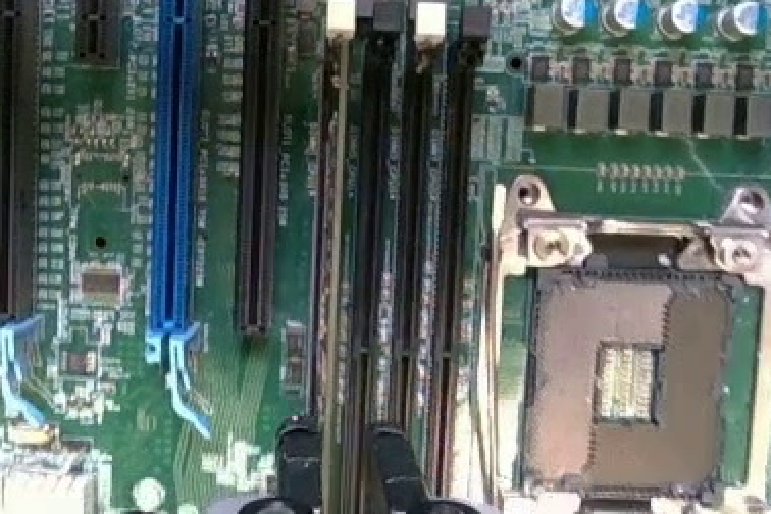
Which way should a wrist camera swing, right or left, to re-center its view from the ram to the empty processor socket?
right

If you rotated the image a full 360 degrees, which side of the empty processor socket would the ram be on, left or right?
left

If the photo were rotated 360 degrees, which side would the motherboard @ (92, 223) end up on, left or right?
left

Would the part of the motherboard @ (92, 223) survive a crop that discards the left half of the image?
no

